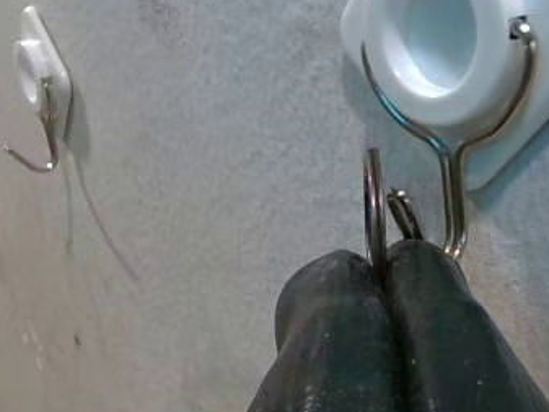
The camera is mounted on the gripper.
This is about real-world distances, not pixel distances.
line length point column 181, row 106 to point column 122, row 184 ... 7.4 cm
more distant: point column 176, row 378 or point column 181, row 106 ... point column 176, row 378
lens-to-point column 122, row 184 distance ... 26.8 cm
